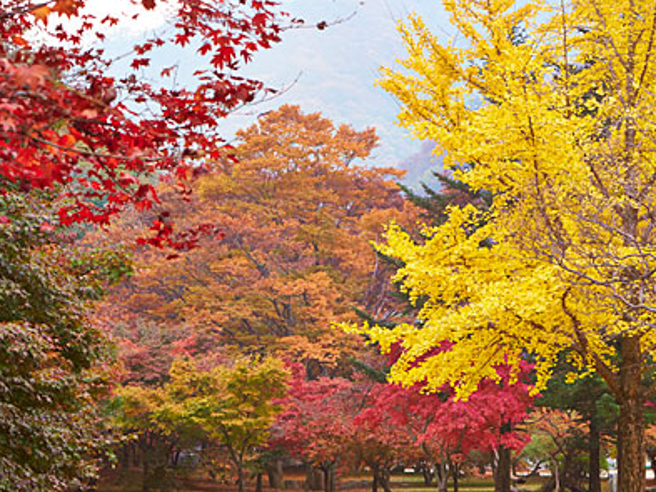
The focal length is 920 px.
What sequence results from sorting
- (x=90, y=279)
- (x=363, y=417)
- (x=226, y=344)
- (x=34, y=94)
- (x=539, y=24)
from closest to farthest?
(x=34, y=94), (x=90, y=279), (x=539, y=24), (x=363, y=417), (x=226, y=344)

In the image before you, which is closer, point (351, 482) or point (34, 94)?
point (34, 94)

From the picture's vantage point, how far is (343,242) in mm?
41267

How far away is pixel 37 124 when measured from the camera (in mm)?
3453

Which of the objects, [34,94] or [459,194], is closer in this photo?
[34,94]

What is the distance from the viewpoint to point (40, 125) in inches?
136

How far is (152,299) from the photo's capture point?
40098 millimetres

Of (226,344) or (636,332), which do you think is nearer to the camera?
(636,332)

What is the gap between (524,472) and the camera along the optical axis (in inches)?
2478

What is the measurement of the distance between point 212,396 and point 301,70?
26.8 metres

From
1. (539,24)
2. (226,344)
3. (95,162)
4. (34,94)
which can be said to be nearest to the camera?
(34,94)

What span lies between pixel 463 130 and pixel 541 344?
394cm

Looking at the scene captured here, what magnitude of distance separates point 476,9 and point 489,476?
128ft

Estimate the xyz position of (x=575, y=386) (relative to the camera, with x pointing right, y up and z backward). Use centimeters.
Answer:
(763, -433, -2797)

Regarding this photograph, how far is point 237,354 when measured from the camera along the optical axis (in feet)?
120

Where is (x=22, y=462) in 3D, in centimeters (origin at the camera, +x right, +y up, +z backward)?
(-362, -258, -1118)

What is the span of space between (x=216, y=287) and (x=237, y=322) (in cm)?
193

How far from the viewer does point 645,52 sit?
49.9 feet

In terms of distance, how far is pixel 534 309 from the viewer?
1351 cm

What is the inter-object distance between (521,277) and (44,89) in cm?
1182

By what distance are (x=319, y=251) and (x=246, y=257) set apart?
11.1 ft

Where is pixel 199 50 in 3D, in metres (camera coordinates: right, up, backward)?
(-0.67, 1.02, -4.87)

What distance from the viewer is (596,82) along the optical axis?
55.6 ft
